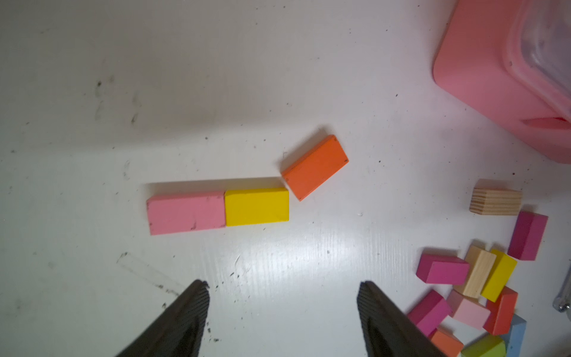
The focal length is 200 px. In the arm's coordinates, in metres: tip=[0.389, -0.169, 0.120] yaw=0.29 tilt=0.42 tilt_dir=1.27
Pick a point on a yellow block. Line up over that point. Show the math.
Yellow block: at (260, 206)
Where the gripper would land: (260, 224)
Gap right in the image ≈ 0.000 m
Gap up in the image ≈ 0.016 m
Image right, in the arm's axes = (cos(yaw), sin(yaw)) = (cos(0.29), sin(0.29)) = (0.958, 0.286)
Image up, in the arm's axes = (-sin(yaw), cos(yaw)) = (-0.286, 0.958)
Move = gap right * image right + gap up * image up = 0.000 * (0.958, 0.286) + 0.016 * (-0.286, 0.958) = (-0.005, 0.015) m
Goal = tip + move = (0.389, -0.169) + (-0.005, 0.015) = (0.384, -0.154) m
Length of the move = sqrt((-0.005)^2 + 0.015^2) = 0.016 m
Lined up already (within 0.02 m)? 0.016 < 0.02, so yes
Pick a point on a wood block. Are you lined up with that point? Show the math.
Wood block: at (318, 165)
Where the gripper would land: (260, 224)
Gap right in the image ≈ 0.053 m
Gap up in the image ≈ 0.049 m
Image right, in the arm's axes = (cos(yaw), sin(yaw)) = (cos(0.29), sin(0.29)) = (0.958, 0.286)
Image up, in the arm's axes = (-sin(yaw), cos(yaw)) = (-0.286, 0.958)
Move = gap right * image right + gap up * image up = 0.053 * (0.958, 0.286) + 0.049 * (-0.286, 0.958) = (0.037, 0.062) m
Goal = tip + move = (0.389, -0.169) + (0.037, 0.062) = (0.426, -0.107) m
Length of the move = sqrt(0.037^2 + 0.062^2) = 0.072 m
Lined up (within 0.02 m)? 0.072 >= 0.02, so no
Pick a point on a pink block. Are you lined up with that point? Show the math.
Pink block: at (177, 213)
Where the gripper would land: (260, 224)
Gap right in the image ≈ -0.068 m
Gap up in the image ≈ 0.014 m
Image right, in the arm's axes = (cos(yaw), sin(yaw)) = (cos(0.29), sin(0.29)) = (0.958, 0.286)
Image up, in the arm's axes = (-sin(yaw), cos(yaw)) = (-0.286, 0.958)
Move = gap right * image right + gap up * image up = -0.068 * (0.958, 0.286) + 0.014 * (-0.286, 0.958) = (-0.069, -0.006) m
Goal = tip + move = (0.389, -0.169) + (-0.069, -0.006) = (0.320, -0.175) m
Length of the move = sqrt((-0.069)^2 + (-0.006)^2) = 0.069 m
Lined up (within 0.02 m)? 0.069 >= 0.02, so no
